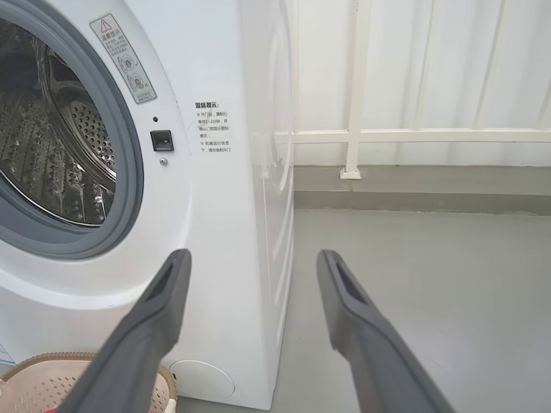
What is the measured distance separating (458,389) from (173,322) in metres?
0.672

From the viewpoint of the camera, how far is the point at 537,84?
1.156 meters

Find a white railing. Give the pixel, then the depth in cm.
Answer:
[445,137], 122.1 cm

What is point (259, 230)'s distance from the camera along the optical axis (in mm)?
365

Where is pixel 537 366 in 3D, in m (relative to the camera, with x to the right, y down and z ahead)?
(0.496, 0.303, 0.612)

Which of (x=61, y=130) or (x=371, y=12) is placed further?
(x=371, y=12)

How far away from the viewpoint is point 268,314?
449 millimetres

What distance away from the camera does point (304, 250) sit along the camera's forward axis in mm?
976

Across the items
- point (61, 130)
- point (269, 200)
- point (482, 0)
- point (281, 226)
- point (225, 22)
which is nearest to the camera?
point (225, 22)

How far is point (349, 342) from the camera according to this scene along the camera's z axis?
80 millimetres

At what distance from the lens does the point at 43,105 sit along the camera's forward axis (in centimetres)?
69.2

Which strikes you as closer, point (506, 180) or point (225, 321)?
point (225, 321)

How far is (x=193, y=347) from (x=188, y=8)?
1.388 feet

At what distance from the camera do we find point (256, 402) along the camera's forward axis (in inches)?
19.76

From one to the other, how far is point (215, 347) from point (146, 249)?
17.8cm

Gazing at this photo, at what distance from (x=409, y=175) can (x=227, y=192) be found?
1.119 m

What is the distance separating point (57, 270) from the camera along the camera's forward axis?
45.3 cm

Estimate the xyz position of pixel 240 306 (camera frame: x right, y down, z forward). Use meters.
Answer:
(-0.046, 0.130, 0.402)
